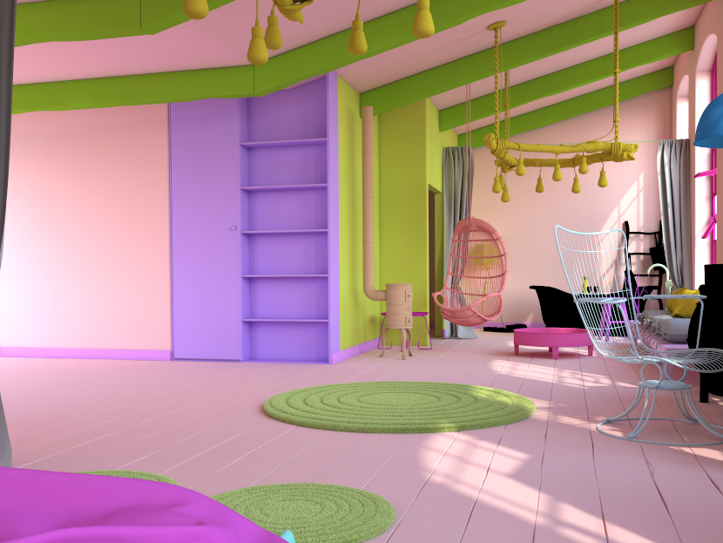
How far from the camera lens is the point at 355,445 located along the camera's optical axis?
423cm

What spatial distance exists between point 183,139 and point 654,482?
638 cm

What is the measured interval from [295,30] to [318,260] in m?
2.47

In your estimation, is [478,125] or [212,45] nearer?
[212,45]

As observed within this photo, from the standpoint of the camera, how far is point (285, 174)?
8.39 meters

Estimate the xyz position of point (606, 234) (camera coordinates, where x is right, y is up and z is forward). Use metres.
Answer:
(3.95, 0.59, 12.52)

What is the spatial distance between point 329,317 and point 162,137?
274 centimetres

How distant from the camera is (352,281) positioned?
8819 mm

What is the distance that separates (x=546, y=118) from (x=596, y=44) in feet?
9.29

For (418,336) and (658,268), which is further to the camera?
(658,268)

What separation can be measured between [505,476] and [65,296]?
667 cm

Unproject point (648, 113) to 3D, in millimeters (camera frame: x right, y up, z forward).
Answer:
(4549, 2497, 12361)

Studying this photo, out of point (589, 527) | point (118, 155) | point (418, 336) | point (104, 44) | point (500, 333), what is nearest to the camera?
point (589, 527)

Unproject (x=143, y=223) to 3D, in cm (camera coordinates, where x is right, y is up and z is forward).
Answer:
(-242, 53, 856)

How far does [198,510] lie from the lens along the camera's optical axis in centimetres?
183

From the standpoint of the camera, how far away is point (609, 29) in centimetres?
849

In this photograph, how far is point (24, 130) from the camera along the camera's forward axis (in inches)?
353

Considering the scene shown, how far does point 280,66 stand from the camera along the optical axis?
287 inches

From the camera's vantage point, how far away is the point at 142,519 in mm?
1735

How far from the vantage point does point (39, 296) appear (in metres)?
8.91

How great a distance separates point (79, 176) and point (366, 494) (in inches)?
266

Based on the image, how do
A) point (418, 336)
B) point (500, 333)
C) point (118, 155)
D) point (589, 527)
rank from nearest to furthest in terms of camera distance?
point (589, 527) → point (118, 155) → point (418, 336) → point (500, 333)

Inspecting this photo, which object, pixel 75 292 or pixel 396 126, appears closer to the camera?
pixel 75 292
